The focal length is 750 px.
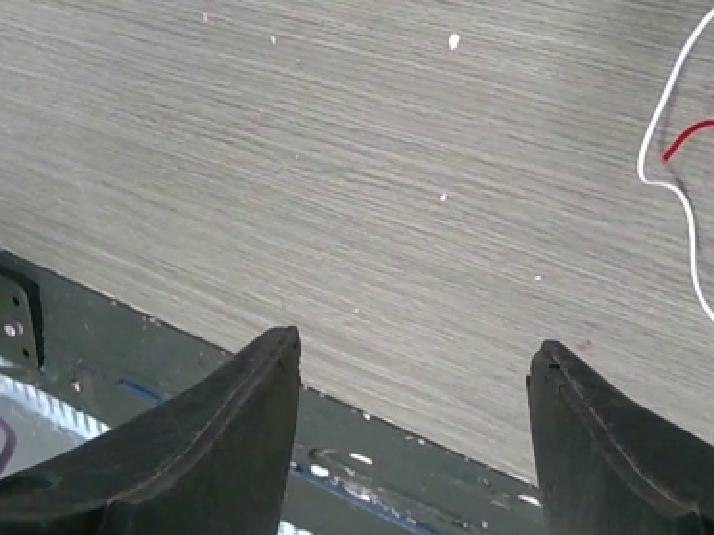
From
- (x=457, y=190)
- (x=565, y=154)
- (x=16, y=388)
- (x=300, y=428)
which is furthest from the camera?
(x=16, y=388)

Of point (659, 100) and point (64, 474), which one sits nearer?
point (64, 474)

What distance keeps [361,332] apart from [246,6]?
0.152 meters

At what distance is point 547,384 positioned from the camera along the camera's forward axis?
12.2 centimetres

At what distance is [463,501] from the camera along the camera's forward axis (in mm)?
370

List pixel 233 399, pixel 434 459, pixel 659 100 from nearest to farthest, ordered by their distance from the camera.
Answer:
1. pixel 233 399
2. pixel 659 100
3. pixel 434 459

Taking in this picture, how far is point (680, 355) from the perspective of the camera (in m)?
0.276

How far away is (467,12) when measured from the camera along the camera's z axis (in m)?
0.262

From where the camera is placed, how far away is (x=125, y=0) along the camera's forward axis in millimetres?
341

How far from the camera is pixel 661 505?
0.066 m

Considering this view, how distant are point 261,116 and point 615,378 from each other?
0.608ft

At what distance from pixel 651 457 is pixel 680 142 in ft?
0.614

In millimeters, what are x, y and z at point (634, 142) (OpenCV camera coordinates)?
(96, -43, 251)

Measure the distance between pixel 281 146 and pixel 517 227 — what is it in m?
0.110

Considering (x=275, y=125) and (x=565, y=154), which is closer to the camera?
(x=565, y=154)

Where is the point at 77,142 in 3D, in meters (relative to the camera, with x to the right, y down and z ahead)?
(-0.142, -0.064, 0.398)

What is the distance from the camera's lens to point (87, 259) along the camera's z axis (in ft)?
1.437

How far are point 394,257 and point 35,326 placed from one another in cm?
27.1

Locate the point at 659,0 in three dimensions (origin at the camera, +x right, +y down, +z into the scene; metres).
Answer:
(0.095, -0.084, 0.228)

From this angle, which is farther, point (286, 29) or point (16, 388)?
point (16, 388)

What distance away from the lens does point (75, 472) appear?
80mm

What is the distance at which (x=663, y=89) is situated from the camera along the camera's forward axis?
0.239 m

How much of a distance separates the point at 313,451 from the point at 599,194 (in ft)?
0.731
